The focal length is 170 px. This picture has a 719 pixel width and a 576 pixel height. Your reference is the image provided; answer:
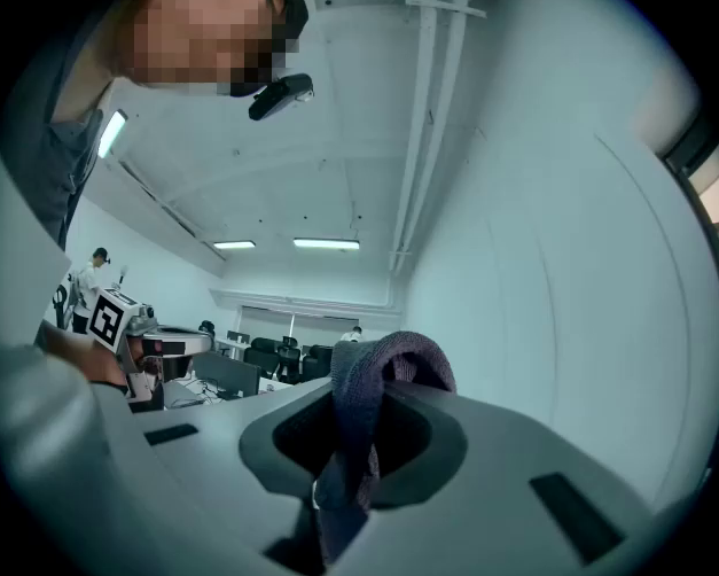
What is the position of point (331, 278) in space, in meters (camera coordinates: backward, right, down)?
(-3.904, -0.627, -0.222)

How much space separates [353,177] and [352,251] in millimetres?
1803

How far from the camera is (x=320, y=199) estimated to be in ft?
8.624

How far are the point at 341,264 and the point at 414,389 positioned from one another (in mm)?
3961

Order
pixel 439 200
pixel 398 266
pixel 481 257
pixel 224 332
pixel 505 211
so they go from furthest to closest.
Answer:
pixel 224 332, pixel 398 266, pixel 439 200, pixel 481 257, pixel 505 211

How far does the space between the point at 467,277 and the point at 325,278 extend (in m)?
3.140

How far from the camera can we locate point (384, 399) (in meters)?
0.080

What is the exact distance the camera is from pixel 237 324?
4.170m

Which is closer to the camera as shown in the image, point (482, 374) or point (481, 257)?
point (482, 374)

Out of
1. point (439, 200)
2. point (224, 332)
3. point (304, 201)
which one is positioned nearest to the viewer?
point (439, 200)

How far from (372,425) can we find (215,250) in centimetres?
585.1

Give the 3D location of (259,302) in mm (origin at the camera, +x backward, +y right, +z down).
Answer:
(-4124, -2589, 369)

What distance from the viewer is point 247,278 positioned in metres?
4.163

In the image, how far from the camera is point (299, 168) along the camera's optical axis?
82.50 inches

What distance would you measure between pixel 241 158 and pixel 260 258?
2781 mm

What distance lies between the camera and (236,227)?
3.367 metres

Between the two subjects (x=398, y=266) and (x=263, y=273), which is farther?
(x=263, y=273)

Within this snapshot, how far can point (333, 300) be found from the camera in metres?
3.762

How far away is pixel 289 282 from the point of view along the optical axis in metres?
3.978

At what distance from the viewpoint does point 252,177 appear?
2.198 meters

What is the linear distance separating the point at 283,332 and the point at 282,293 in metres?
1.041

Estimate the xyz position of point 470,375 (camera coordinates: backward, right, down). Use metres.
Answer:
(-1.004, 0.772, 0.607)
